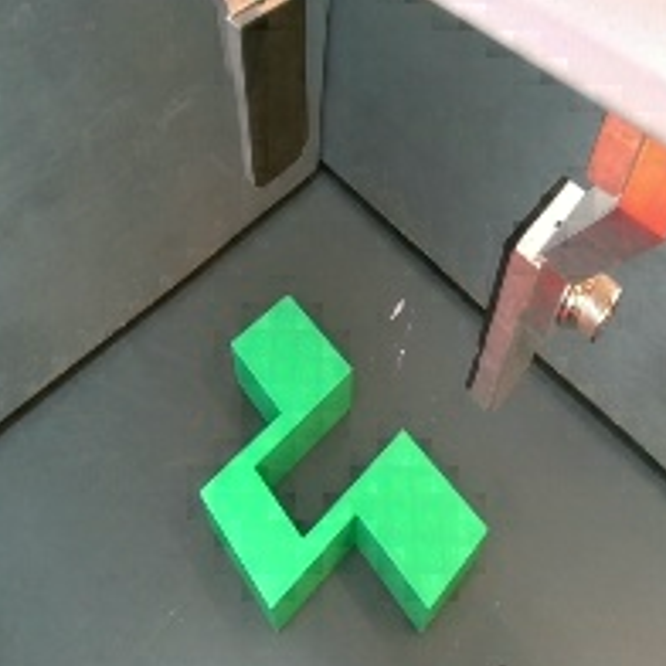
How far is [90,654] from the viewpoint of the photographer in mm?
265

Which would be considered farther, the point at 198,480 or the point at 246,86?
the point at 198,480

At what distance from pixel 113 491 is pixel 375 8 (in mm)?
321

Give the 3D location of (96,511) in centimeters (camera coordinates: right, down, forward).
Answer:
(-13.5, 7.7, 30.2)

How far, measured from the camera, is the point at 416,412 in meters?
0.333

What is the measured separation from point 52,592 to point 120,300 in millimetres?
143

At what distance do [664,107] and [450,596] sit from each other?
250mm

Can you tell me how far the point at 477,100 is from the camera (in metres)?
0.371

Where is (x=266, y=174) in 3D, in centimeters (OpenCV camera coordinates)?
(-2.1, -3.8, 17.1)

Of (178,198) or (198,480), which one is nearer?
(198,480)

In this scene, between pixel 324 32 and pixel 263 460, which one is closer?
pixel 263 460

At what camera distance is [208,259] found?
39.7cm

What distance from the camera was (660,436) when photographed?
308mm

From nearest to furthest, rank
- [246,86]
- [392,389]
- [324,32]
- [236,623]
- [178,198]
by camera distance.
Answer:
[246,86] < [236,623] < [392,389] < [178,198] < [324,32]

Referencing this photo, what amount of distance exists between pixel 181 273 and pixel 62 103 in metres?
0.107

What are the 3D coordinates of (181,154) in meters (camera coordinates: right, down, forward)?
(-0.105, -0.093, 0.375)

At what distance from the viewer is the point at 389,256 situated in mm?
398

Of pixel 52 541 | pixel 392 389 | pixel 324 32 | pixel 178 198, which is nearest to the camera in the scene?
pixel 52 541

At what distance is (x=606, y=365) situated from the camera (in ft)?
1.068

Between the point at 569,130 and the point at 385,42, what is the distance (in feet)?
0.489

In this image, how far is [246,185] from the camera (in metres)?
0.401

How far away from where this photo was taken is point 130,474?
1.027 feet

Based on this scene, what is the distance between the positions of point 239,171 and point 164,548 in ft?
0.689
